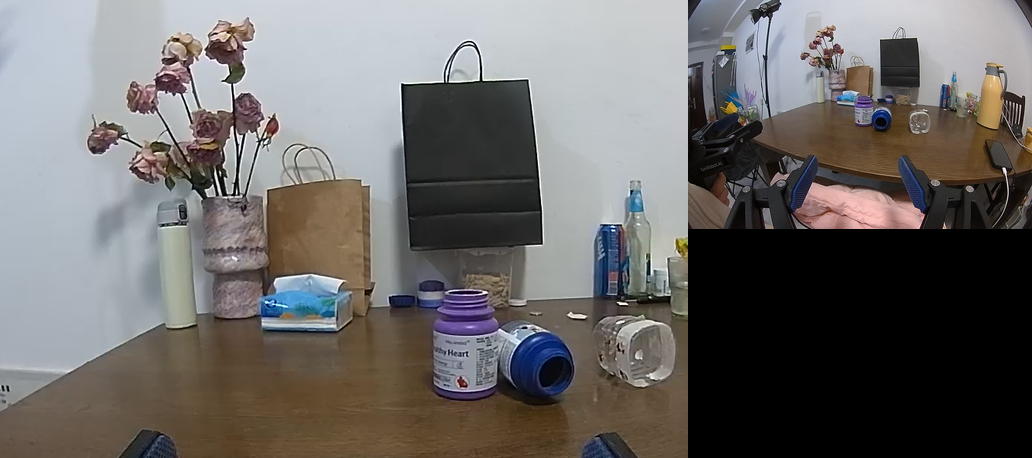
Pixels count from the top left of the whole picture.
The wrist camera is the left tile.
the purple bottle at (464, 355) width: 6 cm
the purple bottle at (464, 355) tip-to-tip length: 11 cm
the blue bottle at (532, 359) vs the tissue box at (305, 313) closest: the blue bottle
